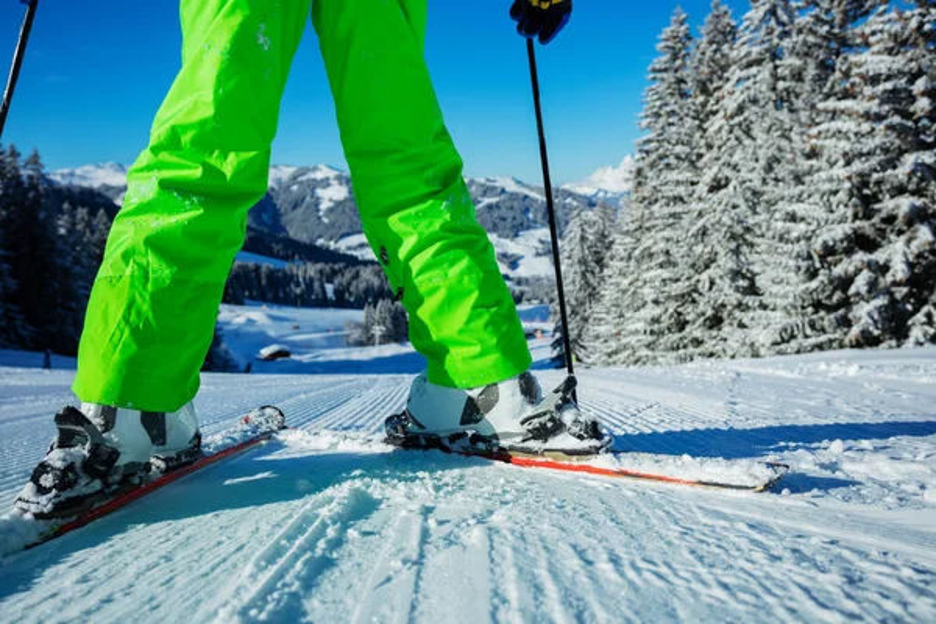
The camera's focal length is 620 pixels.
In reality, the ski boot seen at (496, 420) is 4.7 inches wide.
The estimated depth of the ski boot seen at (496, 420) from the camera is 42.4 inches.
